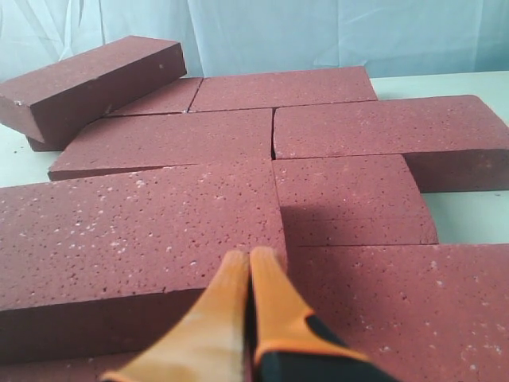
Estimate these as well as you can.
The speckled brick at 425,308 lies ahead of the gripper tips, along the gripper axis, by 9.7cm.
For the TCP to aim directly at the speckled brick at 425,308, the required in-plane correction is 10.7cm to the right and 9.0cm down.
